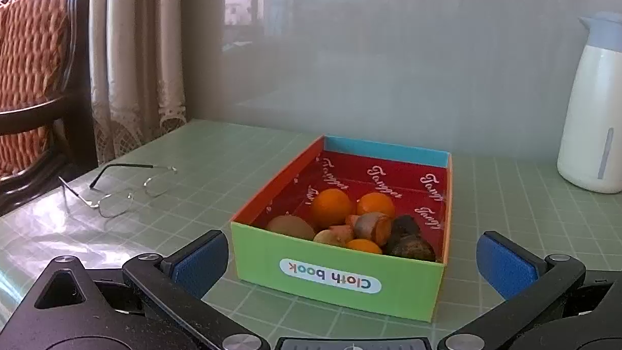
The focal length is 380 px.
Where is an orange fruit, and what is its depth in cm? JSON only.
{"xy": [332, 205], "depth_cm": 37.1}
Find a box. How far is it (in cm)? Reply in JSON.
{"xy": [417, 177], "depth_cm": 48.3}
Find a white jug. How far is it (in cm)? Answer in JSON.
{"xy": [606, 101], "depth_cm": 45.8}
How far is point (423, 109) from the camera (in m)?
0.663
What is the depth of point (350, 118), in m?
0.703
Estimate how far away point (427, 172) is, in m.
0.478
